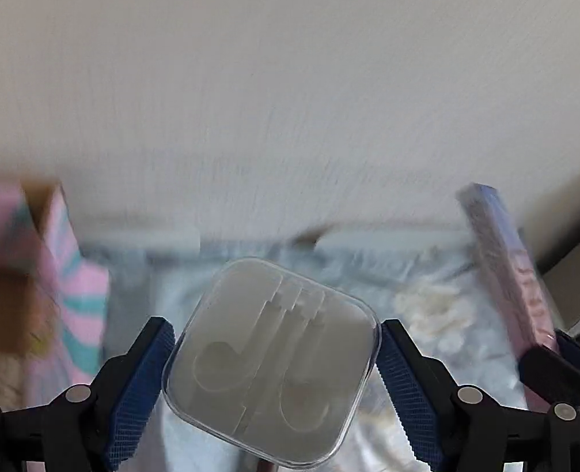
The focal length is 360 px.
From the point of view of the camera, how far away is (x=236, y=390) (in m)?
0.104

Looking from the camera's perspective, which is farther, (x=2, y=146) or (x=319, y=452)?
(x=2, y=146)

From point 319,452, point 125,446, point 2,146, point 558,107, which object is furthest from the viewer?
point 558,107

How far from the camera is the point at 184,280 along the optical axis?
0.884 feet

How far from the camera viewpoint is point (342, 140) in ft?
0.799

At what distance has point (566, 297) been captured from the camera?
0.438 metres

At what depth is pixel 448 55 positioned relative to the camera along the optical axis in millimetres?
202

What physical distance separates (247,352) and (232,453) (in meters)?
0.135

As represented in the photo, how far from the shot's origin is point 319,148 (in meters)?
0.244

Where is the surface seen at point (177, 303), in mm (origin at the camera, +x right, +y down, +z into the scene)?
(-85, 51, 255)

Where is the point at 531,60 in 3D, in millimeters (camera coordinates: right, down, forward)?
(193, -141, 208)

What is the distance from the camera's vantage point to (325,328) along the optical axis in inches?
4.52

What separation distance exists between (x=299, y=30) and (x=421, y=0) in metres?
0.079

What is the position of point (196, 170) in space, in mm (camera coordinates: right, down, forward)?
(-63, -45, 234)

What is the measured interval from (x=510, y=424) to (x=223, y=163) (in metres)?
0.218

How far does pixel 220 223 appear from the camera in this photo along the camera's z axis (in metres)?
0.278

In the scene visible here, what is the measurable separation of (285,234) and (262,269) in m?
0.182

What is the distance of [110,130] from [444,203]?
0.291 m

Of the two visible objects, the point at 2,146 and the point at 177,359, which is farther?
the point at 2,146

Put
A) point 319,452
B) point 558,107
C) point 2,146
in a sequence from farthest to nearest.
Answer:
point 558,107
point 2,146
point 319,452

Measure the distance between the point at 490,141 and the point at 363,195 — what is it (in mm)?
128

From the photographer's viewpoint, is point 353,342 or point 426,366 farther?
point 353,342

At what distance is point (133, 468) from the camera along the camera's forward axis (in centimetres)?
17.0
